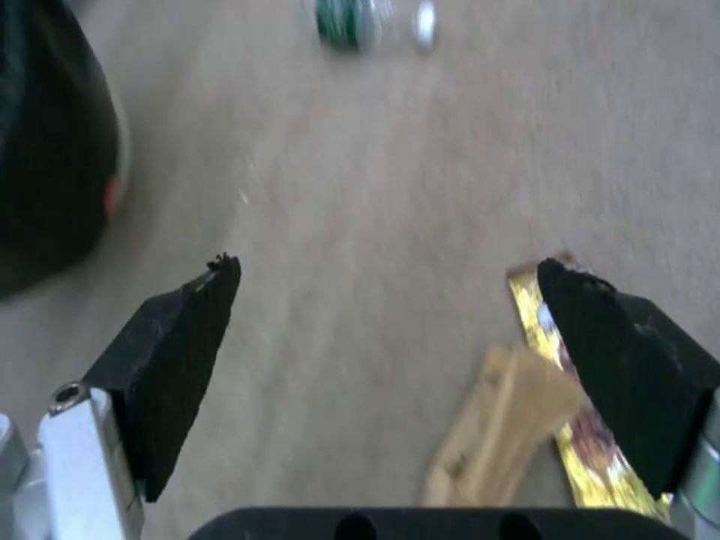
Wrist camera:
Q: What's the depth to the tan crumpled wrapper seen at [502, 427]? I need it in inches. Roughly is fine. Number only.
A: 10
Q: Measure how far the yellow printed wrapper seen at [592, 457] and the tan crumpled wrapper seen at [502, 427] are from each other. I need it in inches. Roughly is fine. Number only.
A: 3
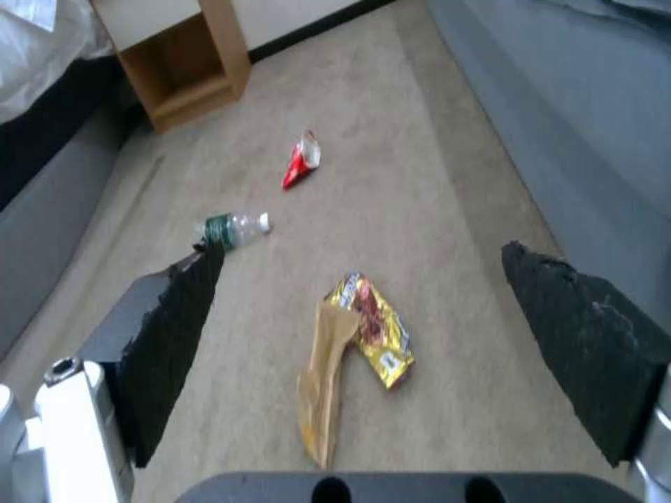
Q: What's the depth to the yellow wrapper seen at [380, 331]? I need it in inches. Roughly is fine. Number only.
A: 21
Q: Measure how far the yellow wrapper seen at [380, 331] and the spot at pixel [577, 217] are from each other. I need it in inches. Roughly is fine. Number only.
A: 12
